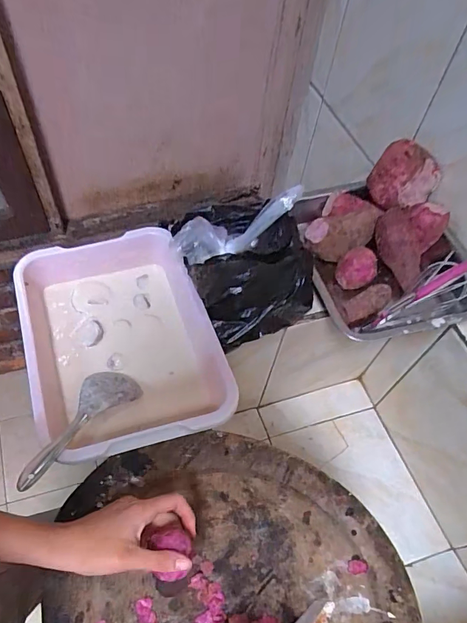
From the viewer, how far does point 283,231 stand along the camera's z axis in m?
0.562

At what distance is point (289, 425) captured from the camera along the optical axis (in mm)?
832

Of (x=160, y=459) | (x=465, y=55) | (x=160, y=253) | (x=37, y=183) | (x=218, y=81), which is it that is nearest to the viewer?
(x=160, y=459)

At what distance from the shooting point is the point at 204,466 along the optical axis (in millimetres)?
435

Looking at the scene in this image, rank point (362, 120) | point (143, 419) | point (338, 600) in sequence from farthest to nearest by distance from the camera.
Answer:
point (362, 120) > point (143, 419) > point (338, 600)

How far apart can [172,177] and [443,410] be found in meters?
0.900

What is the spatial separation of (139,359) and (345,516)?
0.329 meters

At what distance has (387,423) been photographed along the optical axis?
0.843m

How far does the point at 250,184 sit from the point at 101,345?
0.882 metres

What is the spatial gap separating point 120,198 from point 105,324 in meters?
0.657

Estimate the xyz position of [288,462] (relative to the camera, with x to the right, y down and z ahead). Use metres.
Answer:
(0.060, 0.175, 0.446)

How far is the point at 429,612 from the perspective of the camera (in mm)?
623

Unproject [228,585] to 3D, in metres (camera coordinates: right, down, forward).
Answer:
(-0.004, 0.273, 0.357)

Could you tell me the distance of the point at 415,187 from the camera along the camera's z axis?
2.364 feet

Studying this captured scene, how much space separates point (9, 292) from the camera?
112.0 centimetres

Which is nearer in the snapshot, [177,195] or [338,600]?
[338,600]

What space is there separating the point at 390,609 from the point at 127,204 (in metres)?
1.083

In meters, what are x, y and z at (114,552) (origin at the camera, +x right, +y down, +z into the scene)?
(-0.096, 0.194, 0.285)

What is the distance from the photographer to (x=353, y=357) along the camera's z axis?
2.580ft

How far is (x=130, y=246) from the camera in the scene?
2.081ft

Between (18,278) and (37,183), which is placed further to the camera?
(37,183)

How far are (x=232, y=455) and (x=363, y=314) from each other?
299 millimetres

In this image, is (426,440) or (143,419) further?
(426,440)
